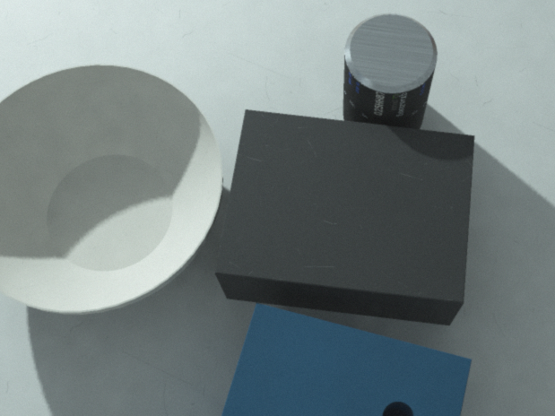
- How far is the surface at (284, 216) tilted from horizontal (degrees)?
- 0 degrees
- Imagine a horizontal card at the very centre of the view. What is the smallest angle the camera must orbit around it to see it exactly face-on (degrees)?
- 21 degrees
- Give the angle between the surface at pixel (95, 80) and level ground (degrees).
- 71 degrees
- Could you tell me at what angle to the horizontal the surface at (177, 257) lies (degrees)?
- 45 degrees
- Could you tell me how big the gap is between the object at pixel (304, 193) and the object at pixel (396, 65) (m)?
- 0.013 m
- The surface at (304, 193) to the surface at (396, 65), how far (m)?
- 0.123 m
